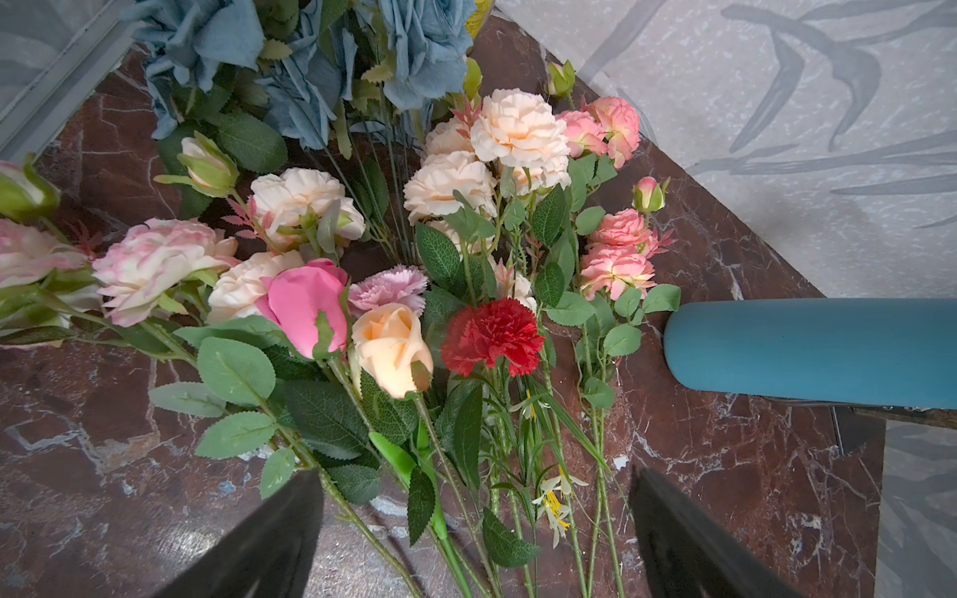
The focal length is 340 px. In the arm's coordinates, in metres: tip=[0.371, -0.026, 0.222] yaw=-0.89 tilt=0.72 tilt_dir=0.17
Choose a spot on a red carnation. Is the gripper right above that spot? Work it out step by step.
Red carnation: at (493, 331)
Where the gripper would land: (393, 407)
Gap right in the image: about 0.060 m
Gap up in the image: about 0.048 m
Image right, in the arm's axes = (cos(yaw), sin(yaw)) = (cos(-0.89), sin(-0.89)) = (0.629, -0.777)
Image up, in the arm's axes = (-sin(yaw), cos(yaw)) = (0.777, 0.629)
Move = gap right * image right + gap up * image up = 0.060 * (0.629, -0.777) + 0.048 * (0.777, 0.629) = (0.075, -0.016) m
Goal = tip + move = (0.371, -0.026) + (0.075, -0.016) = (0.446, -0.042) m
Length of the move = sqrt(0.075^2 + (-0.016)^2) = 0.077 m
Lined up (within 0.02 m)? 0.077 >= 0.02, so no
